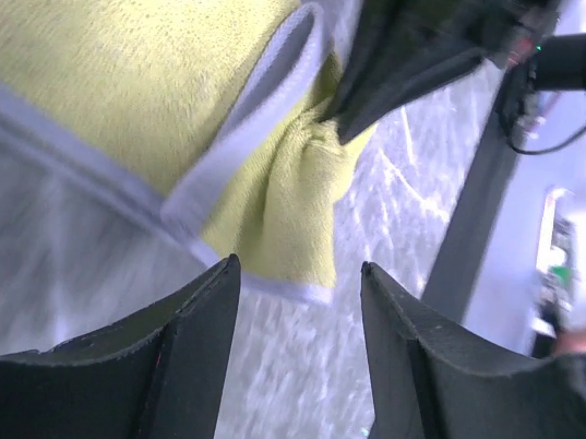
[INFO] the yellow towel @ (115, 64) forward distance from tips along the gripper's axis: 5 cm
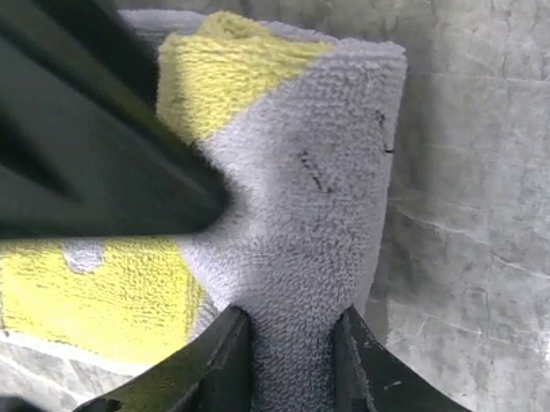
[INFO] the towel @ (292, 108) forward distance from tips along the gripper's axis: 2 cm
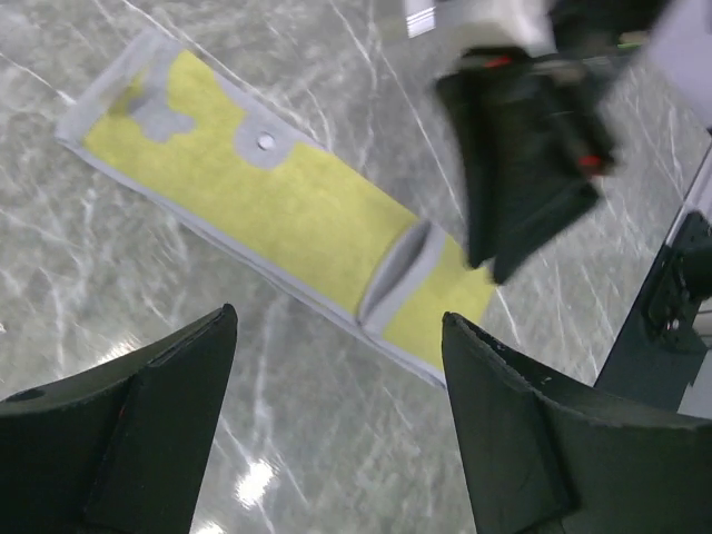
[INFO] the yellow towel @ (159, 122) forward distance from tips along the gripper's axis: 22 cm
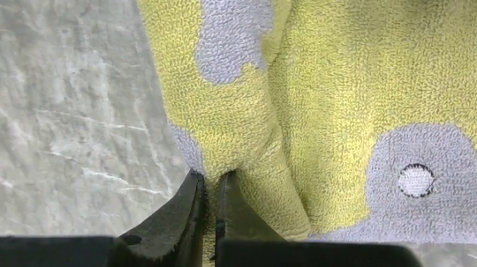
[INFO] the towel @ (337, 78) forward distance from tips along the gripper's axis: 3 cm
